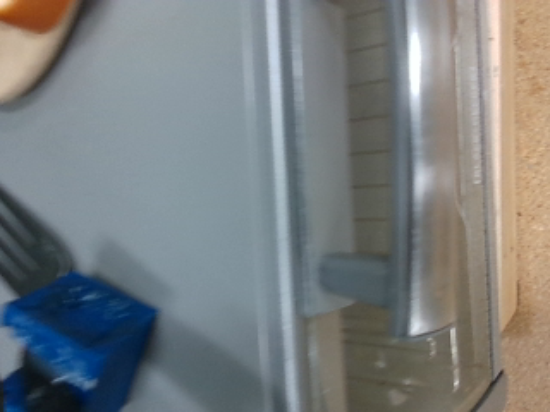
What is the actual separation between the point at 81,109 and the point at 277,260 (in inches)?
4.48

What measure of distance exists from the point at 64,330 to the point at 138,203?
0.06 m

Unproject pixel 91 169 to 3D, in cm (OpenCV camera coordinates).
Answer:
(-8.2, -1.5, 22.7)

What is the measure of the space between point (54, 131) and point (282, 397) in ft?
0.51

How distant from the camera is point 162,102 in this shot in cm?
20.4

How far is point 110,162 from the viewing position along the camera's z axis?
0.723 ft

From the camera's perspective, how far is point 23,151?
0.825ft

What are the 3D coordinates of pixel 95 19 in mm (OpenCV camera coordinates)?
(-78, -77, 219)

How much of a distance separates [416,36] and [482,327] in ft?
0.69

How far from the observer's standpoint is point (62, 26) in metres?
0.21

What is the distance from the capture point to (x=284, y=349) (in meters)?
0.18

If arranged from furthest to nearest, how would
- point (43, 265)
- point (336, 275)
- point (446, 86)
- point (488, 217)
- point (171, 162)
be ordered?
1. point (488, 217)
2. point (43, 265)
3. point (171, 162)
4. point (336, 275)
5. point (446, 86)

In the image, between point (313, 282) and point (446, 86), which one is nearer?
point (446, 86)

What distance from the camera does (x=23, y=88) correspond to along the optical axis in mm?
232

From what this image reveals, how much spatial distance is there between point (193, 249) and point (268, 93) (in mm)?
66

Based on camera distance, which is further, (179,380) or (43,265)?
(43,265)

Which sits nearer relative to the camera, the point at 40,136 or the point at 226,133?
the point at 226,133

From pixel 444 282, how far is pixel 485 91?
19.2cm

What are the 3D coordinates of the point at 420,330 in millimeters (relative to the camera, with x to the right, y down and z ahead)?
(38, 35, 148)

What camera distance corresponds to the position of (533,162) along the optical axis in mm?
361

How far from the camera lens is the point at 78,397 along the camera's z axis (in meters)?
0.17

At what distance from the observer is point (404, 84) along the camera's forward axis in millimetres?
144

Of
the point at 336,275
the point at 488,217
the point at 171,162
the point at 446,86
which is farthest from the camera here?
the point at 488,217
